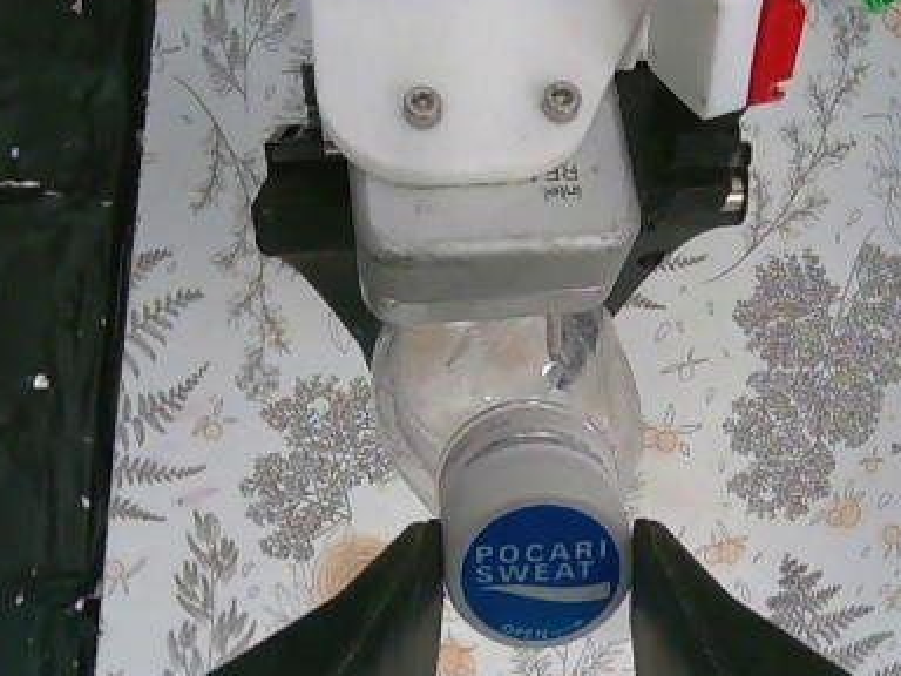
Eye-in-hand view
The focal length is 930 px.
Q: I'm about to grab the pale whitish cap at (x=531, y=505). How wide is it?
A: That'd be about 2.8 cm.
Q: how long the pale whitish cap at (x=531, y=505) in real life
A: Looks like 4.1 cm.
